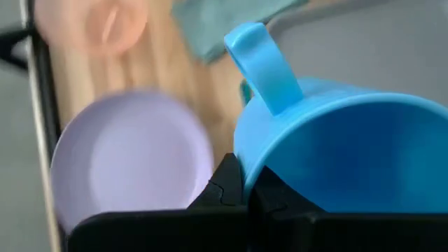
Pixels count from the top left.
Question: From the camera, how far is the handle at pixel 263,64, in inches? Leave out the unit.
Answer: 3.0

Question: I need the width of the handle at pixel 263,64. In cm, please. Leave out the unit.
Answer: 1.4

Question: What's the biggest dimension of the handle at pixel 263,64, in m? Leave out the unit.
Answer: 0.033

